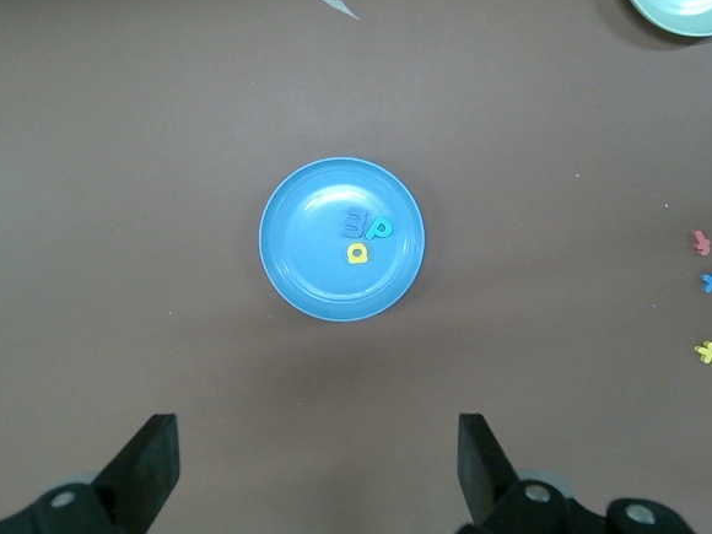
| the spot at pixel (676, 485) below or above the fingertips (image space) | below |
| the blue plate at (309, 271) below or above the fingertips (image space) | above |
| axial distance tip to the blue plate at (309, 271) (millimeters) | 426 |
